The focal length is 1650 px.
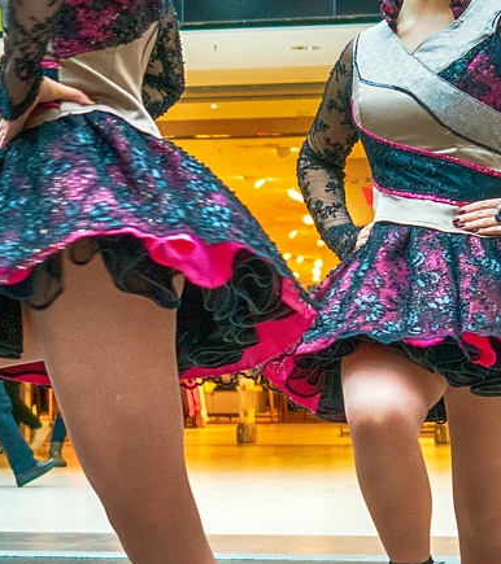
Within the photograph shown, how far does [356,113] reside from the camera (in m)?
3.08

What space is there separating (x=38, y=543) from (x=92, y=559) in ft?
2.03

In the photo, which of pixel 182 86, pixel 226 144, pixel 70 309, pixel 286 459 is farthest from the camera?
pixel 226 144

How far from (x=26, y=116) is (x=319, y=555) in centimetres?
456

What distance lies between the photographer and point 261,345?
2392 mm

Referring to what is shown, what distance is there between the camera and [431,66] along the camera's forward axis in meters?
2.97

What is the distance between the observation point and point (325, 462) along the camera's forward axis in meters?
13.1

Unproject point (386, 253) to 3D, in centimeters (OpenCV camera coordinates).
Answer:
(24, -5, 289)

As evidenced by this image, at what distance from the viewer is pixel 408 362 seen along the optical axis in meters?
2.79

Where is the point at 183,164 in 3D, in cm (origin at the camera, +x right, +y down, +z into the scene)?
(-9, -15, 217)

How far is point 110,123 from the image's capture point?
7.13 ft

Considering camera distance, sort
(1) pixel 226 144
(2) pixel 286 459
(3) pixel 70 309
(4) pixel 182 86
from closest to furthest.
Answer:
(3) pixel 70 309
(4) pixel 182 86
(2) pixel 286 459
(1) pixel 226 144

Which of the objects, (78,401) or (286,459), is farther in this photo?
(286,459)

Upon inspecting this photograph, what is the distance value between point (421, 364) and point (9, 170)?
0.91 meters

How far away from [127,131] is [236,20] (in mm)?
13906

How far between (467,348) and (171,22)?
73 cm

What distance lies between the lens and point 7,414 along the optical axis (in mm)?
9971

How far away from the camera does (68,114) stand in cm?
216

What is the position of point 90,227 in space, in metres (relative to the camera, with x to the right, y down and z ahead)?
(-0.19, -0.07, 2.00)

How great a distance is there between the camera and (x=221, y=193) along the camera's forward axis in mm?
2163

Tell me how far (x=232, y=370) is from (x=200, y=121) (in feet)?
56.8

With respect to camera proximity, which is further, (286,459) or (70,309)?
(286,459)

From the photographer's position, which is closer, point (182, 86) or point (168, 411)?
point (168, 411)
